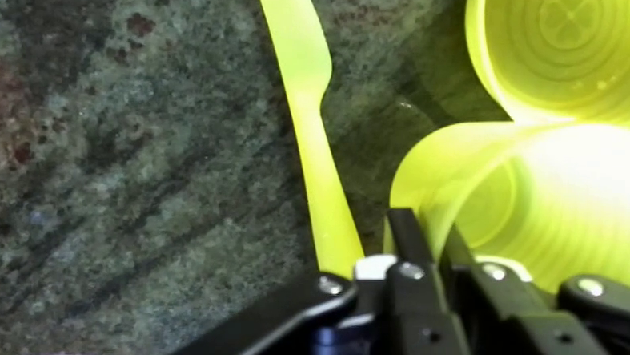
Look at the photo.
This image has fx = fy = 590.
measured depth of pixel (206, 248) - 273 mm
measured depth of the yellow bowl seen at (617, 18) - 270 mm
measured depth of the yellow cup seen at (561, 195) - 208 mm
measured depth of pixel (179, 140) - 262 mm
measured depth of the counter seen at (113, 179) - 262 mm
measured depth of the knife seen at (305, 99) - 263 mm
